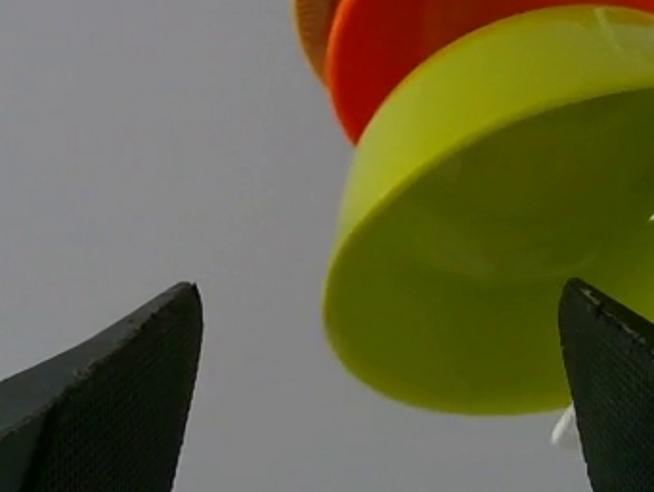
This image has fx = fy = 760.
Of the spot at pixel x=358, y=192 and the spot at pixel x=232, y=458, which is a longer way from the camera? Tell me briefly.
The spot at pixel x=232, y=458, by depth.
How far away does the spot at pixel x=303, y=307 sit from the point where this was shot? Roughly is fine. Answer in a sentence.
It's about 51 cm away.
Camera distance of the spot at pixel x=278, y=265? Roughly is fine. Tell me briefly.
51 cm or so.
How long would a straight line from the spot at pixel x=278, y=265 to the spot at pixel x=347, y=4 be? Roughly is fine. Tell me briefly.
Best guess: 34 cm.
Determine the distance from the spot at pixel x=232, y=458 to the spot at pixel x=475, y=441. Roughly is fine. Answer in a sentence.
I get 17 cm.
